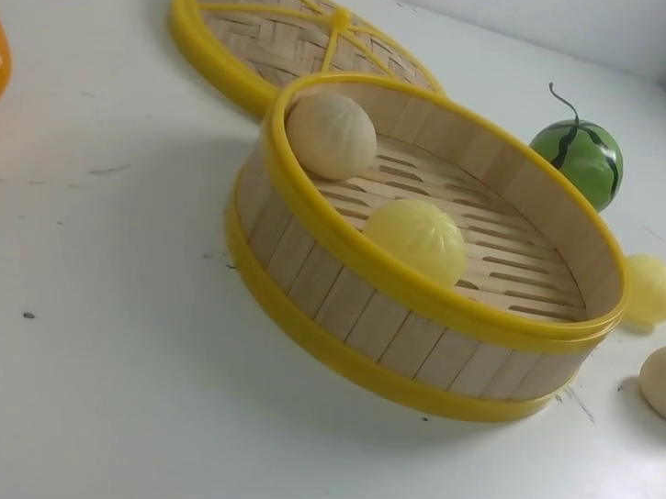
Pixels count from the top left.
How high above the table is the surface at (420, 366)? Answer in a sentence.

Its height is 2.4 centimeters.

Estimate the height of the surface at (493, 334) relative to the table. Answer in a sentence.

Its height is 5.7 centimeters.

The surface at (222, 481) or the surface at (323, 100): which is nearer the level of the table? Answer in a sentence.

It's the surface at (222, 481).

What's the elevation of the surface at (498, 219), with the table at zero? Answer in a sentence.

Its height is 2.8 centimeters.

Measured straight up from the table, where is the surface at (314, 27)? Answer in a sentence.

It's 3.7 centimeters up.

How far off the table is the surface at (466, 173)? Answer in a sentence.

Its height is 2.9 centimeters.

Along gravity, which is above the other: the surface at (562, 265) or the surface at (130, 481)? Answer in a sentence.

The surface at (562, 265) is higher.

